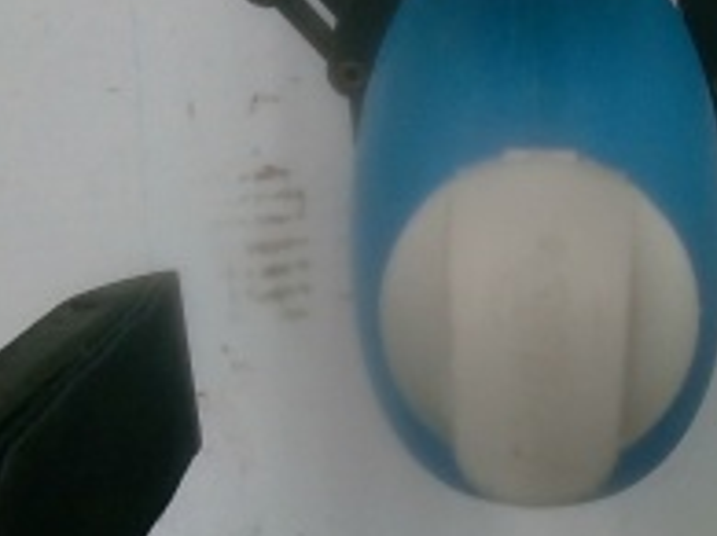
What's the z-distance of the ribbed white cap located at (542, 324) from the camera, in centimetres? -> It's roughly 7.7 cm from the lens.
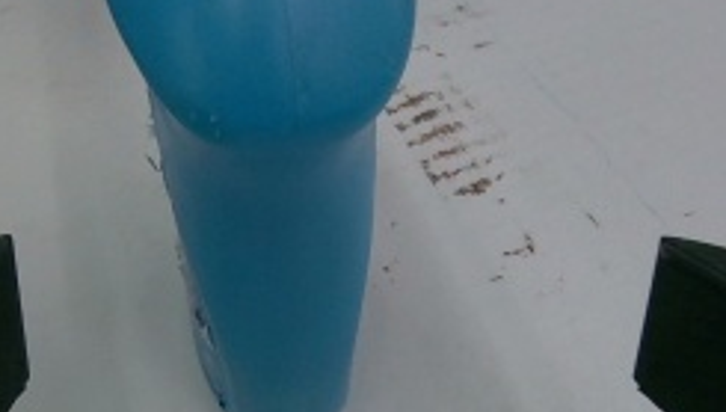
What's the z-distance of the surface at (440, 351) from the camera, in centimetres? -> It's roughly 23.0 cm from the lens.
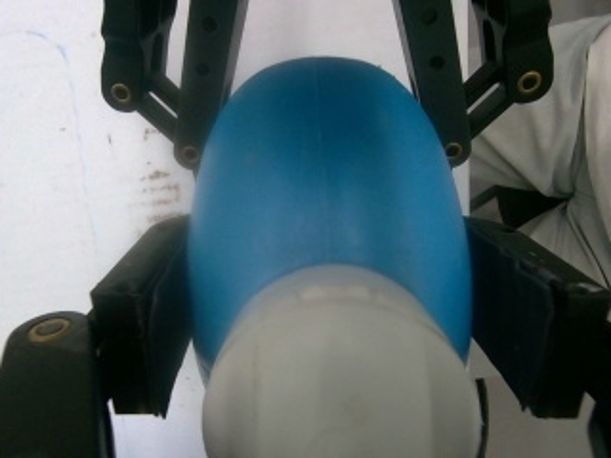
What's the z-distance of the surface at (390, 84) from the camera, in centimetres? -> It's roughly 7.3 cm from the lens.
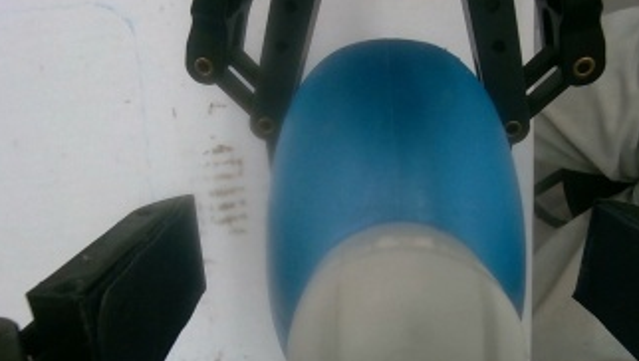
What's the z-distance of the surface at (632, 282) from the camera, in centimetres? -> It's roughly 8.7 cm from the lens.
